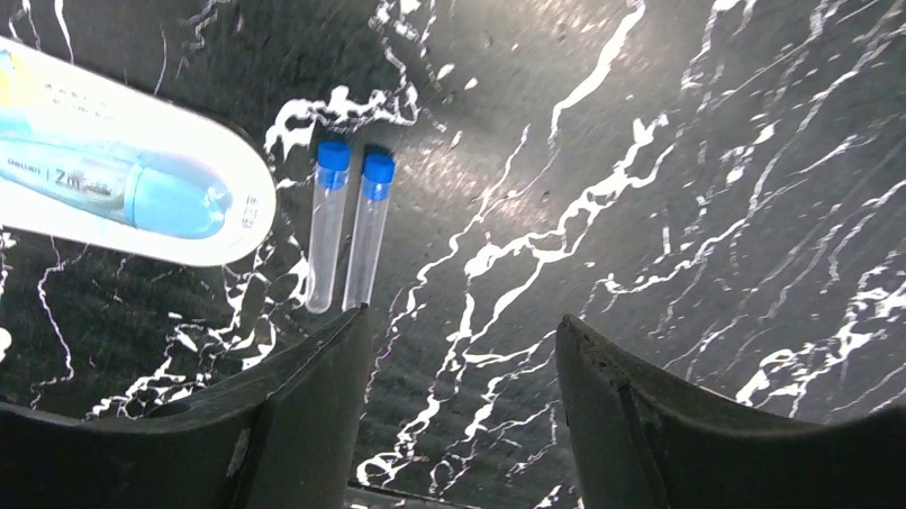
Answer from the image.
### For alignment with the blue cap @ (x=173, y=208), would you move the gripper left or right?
Left, I think.

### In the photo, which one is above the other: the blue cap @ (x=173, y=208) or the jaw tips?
In the photo, the blue cap @ (x=173, y=208) is above the jaw tips.

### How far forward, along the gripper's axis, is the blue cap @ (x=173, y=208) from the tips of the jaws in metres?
The blue cap @ (x=173, y=208) is 0.054 metres ahead.

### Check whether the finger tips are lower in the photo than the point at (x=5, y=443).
No.

